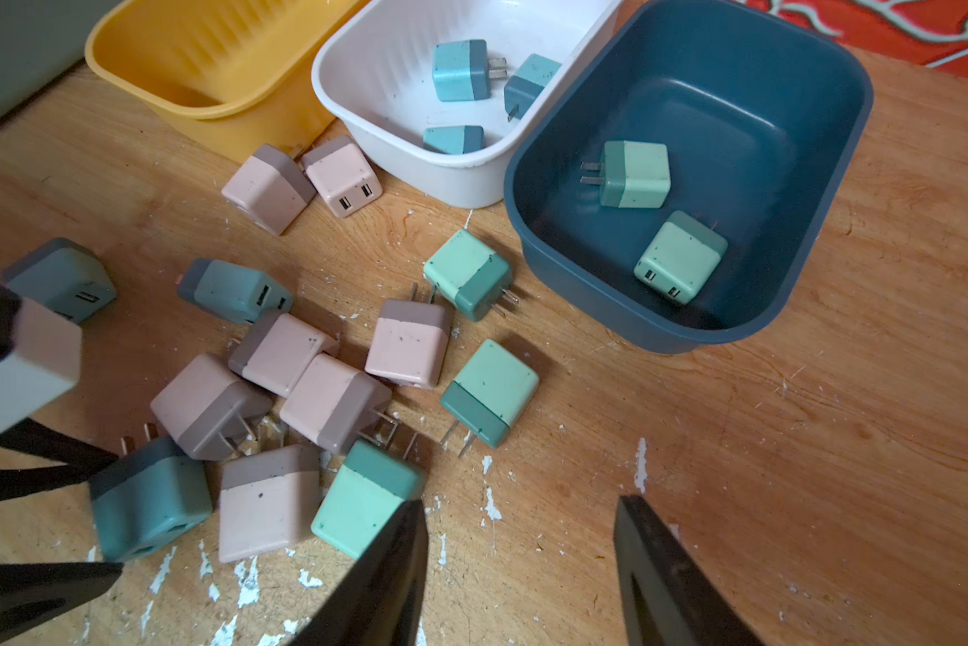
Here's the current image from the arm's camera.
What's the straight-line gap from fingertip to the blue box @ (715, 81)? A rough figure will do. 0.35 m
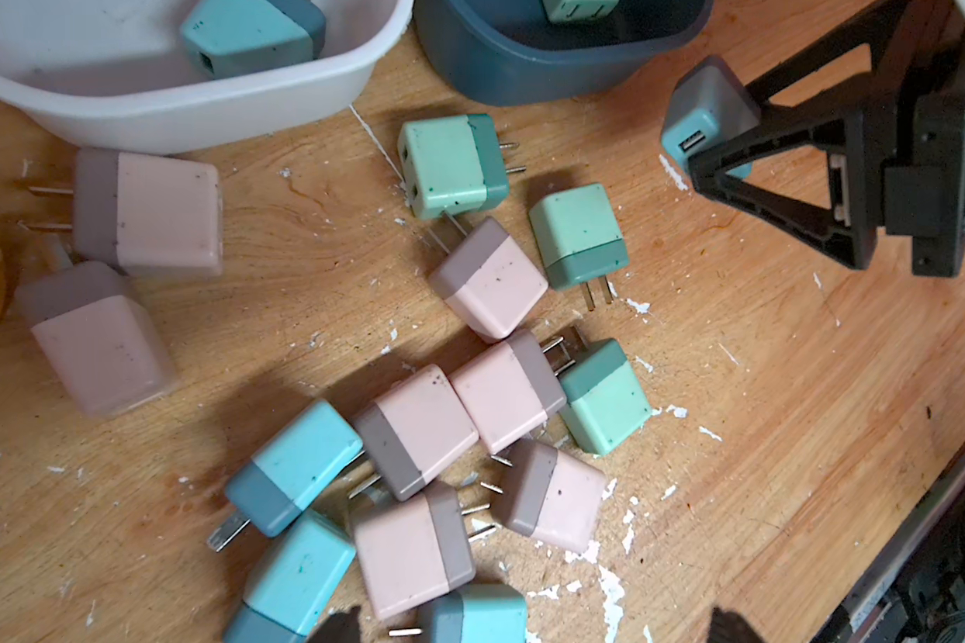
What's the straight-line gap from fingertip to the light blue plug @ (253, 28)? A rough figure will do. 0.24 m
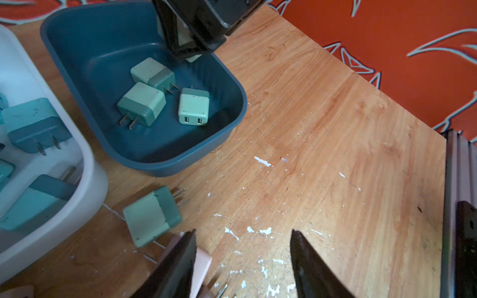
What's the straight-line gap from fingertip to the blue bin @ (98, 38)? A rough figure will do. 0.33 m
